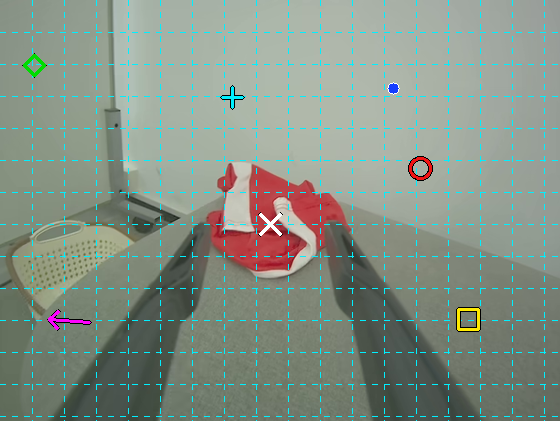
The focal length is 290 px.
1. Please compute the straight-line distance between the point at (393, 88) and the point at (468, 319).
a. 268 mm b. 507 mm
b
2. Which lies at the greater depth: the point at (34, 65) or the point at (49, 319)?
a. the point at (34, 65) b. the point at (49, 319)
a
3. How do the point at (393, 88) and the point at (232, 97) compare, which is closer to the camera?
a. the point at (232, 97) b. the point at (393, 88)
b
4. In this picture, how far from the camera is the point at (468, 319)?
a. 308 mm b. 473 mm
a
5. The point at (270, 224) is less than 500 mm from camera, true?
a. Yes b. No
a
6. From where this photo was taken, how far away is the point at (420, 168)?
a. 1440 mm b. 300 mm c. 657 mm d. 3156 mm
c
